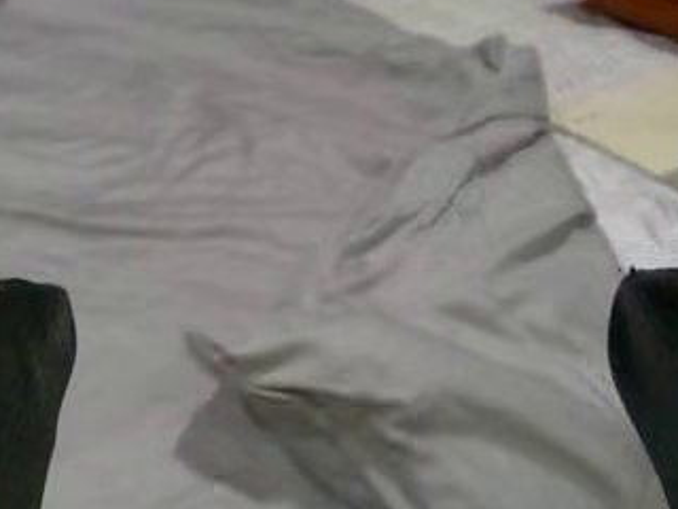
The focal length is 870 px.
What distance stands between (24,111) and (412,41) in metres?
0.399

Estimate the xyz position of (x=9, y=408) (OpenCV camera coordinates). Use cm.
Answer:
(-3.1, 1.5, 8.0)

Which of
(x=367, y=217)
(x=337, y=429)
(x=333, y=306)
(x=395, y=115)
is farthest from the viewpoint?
(x=395, y=115)

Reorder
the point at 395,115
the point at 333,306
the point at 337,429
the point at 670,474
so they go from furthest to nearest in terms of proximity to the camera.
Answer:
the point at 395,115 → the point at 333,306 → the point at 337,429 → the point at 670,474

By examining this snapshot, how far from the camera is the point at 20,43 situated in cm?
94.5

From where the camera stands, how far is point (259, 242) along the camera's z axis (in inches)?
25.26

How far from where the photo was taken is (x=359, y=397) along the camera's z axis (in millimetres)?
436

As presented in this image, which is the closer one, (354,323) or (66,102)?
(354,323)

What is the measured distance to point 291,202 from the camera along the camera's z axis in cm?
69.6

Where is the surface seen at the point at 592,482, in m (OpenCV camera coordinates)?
(0.138, 0.125, 0.480)

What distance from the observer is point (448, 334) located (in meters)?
0.511

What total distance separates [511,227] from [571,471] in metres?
0.176

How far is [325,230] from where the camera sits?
0.654 m

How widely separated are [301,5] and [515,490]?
752mm

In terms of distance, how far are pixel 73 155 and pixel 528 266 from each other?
1.405ft

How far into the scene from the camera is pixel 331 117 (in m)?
0.822

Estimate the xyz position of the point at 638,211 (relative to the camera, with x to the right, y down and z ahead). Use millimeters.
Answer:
(250, -37, 730)

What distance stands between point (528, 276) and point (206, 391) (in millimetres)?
215

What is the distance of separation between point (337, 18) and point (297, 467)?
2.272 ft

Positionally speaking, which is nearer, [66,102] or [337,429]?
[337,429]

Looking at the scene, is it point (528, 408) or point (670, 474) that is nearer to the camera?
point (670, 474)

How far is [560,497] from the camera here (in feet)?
1.525

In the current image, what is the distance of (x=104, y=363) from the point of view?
0.528 m
